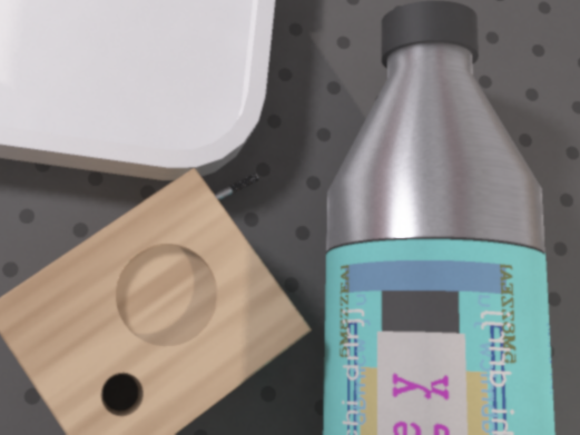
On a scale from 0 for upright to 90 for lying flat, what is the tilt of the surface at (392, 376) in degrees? 51 deg
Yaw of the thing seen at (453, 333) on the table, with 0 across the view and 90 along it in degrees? 88 deg
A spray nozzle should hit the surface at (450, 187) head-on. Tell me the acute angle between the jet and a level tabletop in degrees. 79 deg
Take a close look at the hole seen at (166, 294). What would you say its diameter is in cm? 2.8 centimetres
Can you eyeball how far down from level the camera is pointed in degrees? 74 deg
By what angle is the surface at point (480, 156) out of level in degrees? 27 deg
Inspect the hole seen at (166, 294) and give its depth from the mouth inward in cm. 0.3 centimetres
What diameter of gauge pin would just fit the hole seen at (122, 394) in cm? 1.1 centimetres
